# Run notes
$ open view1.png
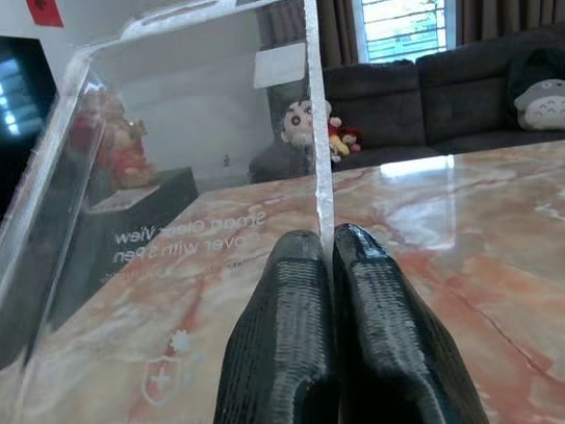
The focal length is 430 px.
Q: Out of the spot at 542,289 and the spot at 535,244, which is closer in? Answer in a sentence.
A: Comparing the spot at 542,289 with the spot at 535,244, the nearer to the camera is the spot at 542,289.
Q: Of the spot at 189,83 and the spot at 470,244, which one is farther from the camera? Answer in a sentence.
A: In terms of distance to the camera, between the spot at 470,244 and the spot at 189,83 the larger belongs to the spot at 470,244.
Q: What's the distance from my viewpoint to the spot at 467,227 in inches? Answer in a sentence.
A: Along the camera's viewing axis, the spot at 467,227 is 18.3 inches out.
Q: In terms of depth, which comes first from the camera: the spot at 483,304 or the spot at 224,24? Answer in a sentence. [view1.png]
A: Of the spot at 483,304 and the spot at 224,24, the camera is closer to the spot at 224,24.
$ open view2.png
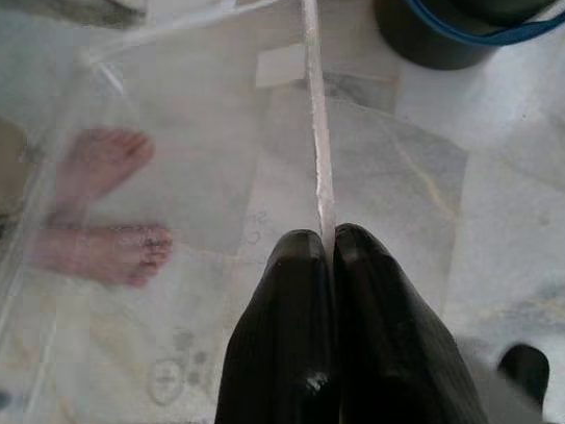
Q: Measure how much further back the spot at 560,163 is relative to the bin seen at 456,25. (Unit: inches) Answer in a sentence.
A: In this image, the spot at 560,163 is behind the bin seen at 456,25 by roughly 4.5 inches.
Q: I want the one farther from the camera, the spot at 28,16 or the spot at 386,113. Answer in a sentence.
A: Comparing how far the spot at 28,16 and the spot at 386,113 are from the camera, the farther is the spot at 28,16.
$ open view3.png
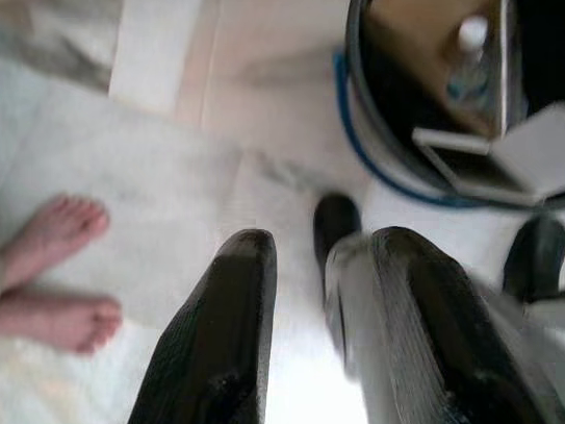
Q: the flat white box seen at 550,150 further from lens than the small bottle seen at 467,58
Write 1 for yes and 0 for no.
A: 0
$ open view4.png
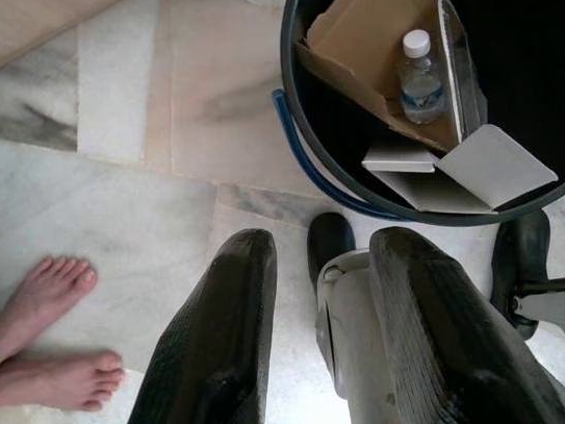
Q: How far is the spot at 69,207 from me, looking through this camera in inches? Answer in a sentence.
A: Measured from the camera, the spot at 69,207 is 27.2 inches away.
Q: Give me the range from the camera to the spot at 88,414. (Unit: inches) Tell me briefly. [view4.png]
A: The scene depth at the spot at 88,414 is 27.5 inches.
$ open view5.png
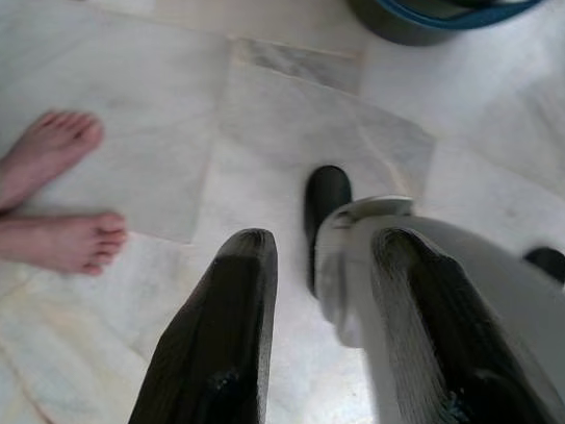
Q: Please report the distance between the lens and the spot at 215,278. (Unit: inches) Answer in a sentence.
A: Along the camera's viewing axis, the spot at 215,278 is 3.0 inches out.
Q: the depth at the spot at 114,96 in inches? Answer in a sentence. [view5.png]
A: The camera sees the spot at 114,96 at a depth of 25.7 inches.
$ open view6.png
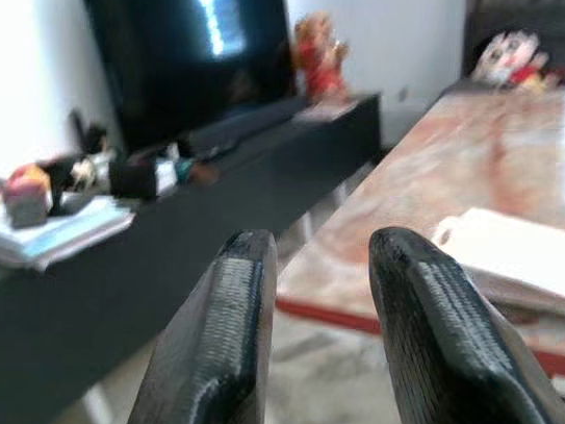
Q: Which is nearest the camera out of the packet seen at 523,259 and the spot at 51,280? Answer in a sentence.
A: Of the packet seen at 523,259 and the spot at 51,280, the one in front from the camera's view is the packet seen at 523,259.
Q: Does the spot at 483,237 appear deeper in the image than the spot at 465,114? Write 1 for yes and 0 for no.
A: 0
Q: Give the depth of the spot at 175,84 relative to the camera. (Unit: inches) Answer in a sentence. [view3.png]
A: Seen from the camera, the spot at 175,84 lies at a depth of 26.1 inches.
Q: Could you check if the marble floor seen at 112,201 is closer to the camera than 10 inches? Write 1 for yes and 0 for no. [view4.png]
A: 0
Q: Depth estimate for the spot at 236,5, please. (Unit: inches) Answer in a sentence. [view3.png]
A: The picture puts the spot at 236,5 at a depth of 25.2 inches.
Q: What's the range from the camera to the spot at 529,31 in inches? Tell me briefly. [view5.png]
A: The spot at 529,31 is at a depth of 23.8 inches.
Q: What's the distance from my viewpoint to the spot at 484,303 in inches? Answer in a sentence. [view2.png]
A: Measured from the camera, the spot at 484,303 is 24.6 inches away.
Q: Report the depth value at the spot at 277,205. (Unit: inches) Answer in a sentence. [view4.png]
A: Seen from the camera, the spot at 277,205 lies at a depth of 25.6 inches.
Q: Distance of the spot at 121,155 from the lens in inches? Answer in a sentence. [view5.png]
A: Along the camera's viewing axis, the spot at 121,155 is 25.8 inches out.
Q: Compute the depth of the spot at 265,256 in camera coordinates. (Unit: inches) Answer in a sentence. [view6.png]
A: The spot at 265,256 lies at roughly 3.1 inches from the camera.
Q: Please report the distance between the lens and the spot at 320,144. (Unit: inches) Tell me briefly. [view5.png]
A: The depth of the spot at 320,144 is 24.8 inches.
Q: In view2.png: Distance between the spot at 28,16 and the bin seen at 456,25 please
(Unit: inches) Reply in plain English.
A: Straight-line distance, the spot at 28,16 to the bin seen at 456,25: 32.4 inches.
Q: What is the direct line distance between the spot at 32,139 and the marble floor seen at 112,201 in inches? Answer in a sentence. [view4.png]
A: The vector from the spot at 32,139 to the marble floor seen at 112,201 has a length of 6.7 inches.
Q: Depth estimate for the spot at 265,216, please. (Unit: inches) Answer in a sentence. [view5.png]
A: The spot at 265,216 appears at a camera distance of 25.1 inches.
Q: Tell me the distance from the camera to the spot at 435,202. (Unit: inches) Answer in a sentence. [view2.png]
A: From where the picture was taken, the spot at 435,202 is about 25.7 inches away.
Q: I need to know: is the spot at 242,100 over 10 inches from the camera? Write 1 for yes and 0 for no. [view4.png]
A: 1
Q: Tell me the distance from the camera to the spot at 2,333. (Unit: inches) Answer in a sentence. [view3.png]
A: The distance between the lens and the spot at 2,333 is 24.7 inches.
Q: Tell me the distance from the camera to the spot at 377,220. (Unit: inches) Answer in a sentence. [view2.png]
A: The estimated depth of the spot at 377,220 from the camera is 25.9 inches.
